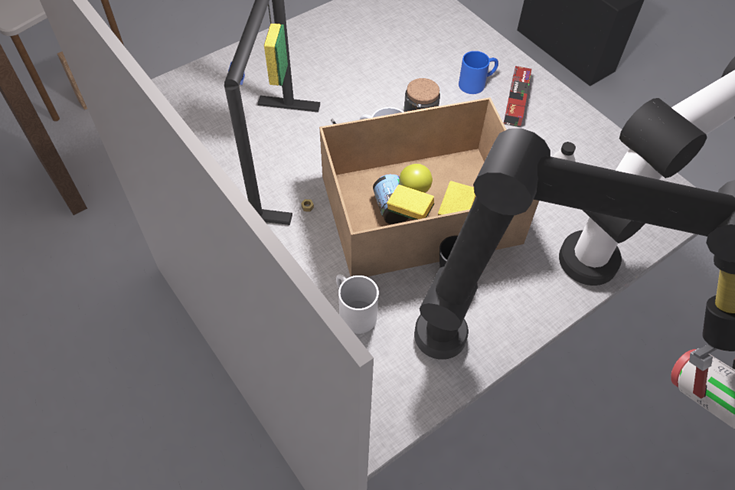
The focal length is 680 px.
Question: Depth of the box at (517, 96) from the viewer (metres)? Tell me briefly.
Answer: Somewhere near 1.76 meters.

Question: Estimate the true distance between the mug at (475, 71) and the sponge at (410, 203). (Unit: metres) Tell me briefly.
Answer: roughly 0.49 meters

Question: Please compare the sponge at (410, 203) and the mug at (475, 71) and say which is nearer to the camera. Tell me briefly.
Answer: The sponge, by the look of it.

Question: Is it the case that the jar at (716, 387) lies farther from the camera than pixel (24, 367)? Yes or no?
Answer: No.

